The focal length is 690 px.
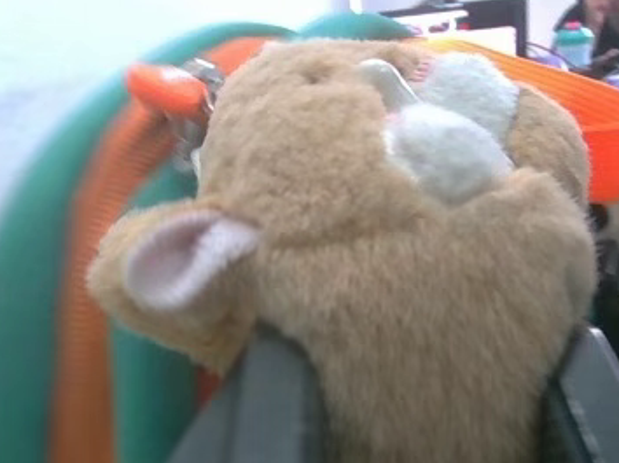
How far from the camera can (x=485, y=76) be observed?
0.109 meters

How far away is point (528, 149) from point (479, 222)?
0.031m

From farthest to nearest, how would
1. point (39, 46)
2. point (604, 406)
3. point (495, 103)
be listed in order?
point (39, 46) > point (495, 103) > point (604, 406)

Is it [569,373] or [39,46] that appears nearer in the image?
[569,373]

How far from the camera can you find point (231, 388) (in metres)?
0.072

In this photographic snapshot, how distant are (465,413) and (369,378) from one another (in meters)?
0.011

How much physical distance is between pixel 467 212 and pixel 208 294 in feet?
0.105

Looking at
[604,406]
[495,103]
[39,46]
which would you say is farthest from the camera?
[39,46]

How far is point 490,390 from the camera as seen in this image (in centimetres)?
7.0

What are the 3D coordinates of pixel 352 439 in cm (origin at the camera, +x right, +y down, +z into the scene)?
(0.4, 2.2, 7.1)

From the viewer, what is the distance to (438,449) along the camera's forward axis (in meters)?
0.070

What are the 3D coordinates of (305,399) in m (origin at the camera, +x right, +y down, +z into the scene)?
(0.000, 0.017, 0.069)

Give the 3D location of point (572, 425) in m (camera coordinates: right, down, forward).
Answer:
(0.025, 0.019, 0.064)

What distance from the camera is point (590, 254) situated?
0.081 m

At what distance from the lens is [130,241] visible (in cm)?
8.7

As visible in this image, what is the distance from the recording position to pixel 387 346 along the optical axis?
70 mm

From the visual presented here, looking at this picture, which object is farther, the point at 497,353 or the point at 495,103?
the point at 495,103

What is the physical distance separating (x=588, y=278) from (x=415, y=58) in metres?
0.048

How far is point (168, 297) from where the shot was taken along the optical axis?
0.279 feet

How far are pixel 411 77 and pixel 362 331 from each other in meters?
0.052

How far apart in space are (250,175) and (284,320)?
2.0 cm

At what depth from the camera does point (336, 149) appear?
0.084 meters

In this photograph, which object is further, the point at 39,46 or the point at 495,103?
the point at 39,46
